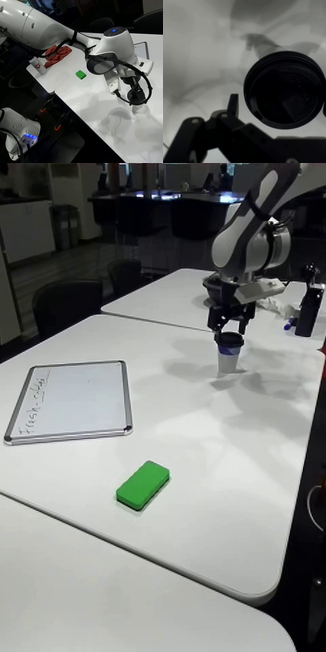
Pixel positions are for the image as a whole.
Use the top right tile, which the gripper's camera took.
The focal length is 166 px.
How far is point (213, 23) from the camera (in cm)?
22.4
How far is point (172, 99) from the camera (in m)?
0.277
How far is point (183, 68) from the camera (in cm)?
25.3
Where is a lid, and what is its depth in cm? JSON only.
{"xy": [284, 88], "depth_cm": 15.2}
